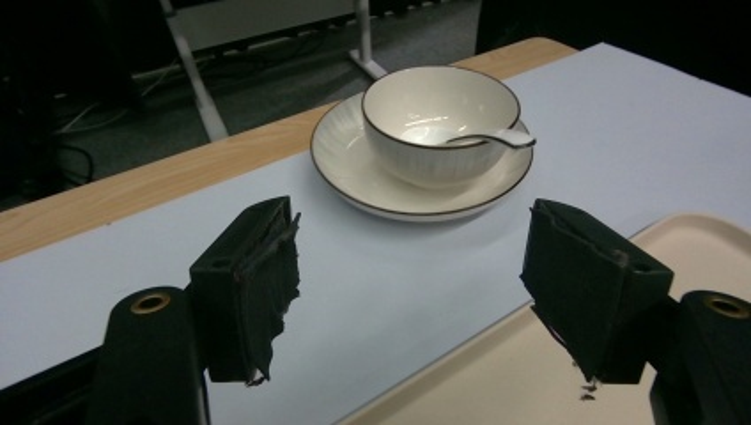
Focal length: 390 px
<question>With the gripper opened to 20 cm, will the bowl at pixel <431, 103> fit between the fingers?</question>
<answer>yes</answer>
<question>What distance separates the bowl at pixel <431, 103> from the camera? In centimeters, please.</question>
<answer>32.7 cm</answer>
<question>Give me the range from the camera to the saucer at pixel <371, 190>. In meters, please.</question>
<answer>0.312 m</answer>
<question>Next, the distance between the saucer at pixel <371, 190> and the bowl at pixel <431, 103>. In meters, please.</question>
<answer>0.092 m</answer>
